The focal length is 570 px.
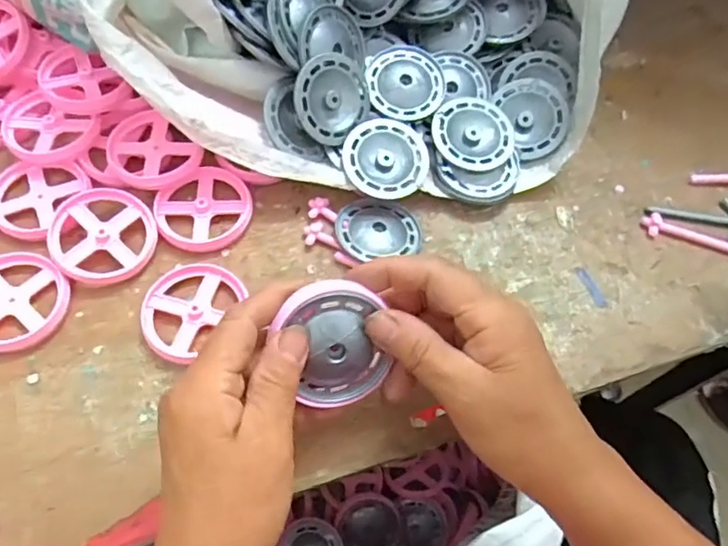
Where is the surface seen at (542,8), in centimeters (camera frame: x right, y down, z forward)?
(13.2, -19.6, 42.6)

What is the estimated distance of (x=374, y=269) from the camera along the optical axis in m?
0.270

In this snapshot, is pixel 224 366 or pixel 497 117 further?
pixel 497 117

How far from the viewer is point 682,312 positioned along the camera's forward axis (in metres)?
0.367

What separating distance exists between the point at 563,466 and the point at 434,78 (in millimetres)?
277

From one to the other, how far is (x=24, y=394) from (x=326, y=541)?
320mm

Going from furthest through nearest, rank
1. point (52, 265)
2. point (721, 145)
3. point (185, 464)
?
point (721, 145)
point (52, 265)
point (185, 464)

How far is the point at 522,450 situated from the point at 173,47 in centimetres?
30.6

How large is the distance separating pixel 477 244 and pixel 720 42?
0.319m

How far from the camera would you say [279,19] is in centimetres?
35.8

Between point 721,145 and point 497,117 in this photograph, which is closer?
point 497,117

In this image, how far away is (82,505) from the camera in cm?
29.3

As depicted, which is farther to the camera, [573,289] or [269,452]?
[573,289]

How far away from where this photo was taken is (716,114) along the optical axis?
1.529 ft

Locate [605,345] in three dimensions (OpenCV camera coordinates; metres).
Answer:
(0.148, 0.044, 0.354)

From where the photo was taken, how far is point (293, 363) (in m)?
0.254

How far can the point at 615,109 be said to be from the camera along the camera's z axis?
45.8 cm

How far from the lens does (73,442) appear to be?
30.7 centimetres

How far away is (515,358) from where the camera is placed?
246mm

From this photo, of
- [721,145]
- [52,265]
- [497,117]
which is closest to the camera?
[52,265]

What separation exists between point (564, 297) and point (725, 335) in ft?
0.325

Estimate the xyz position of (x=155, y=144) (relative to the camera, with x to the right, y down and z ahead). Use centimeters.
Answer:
(-14.4, -8.9, 38.8)

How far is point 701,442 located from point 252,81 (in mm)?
1117
